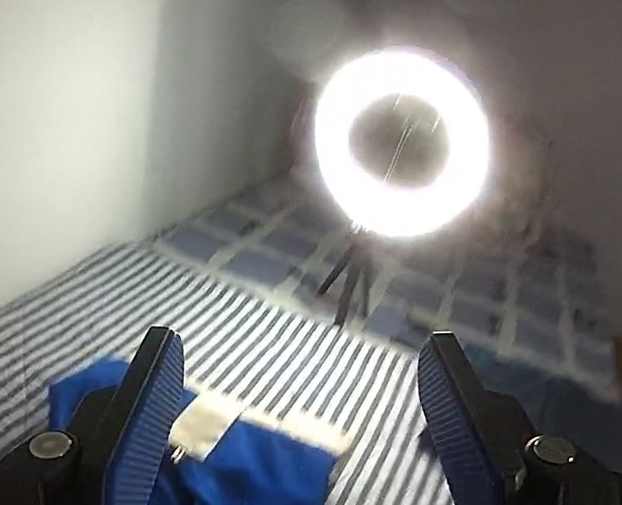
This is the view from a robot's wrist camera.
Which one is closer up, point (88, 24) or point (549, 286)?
Point (88, 24).
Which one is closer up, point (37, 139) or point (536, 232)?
Point (37, 139).
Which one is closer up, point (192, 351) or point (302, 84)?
Point (192, 351).
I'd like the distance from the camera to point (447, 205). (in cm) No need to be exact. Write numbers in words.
Eighty-eight centimetres.
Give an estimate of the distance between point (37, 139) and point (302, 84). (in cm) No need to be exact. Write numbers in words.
Ninety-six centimetres.
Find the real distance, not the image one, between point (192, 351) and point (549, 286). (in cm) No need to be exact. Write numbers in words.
Ninety centimetres.
